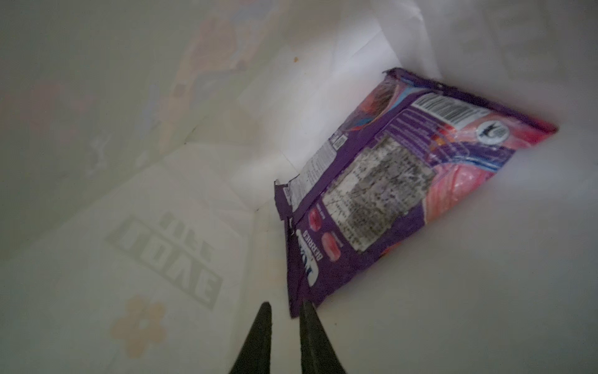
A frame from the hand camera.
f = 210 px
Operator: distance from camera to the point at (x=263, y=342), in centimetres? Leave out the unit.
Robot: 6.7
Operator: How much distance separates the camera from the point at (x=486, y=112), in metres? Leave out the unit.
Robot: 0.111
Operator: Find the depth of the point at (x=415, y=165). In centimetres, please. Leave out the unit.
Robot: 12.3
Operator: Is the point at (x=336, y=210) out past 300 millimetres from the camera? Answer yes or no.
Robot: no
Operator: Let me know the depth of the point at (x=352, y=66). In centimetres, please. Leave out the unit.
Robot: 19.1
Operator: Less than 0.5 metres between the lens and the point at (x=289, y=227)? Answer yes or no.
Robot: yes
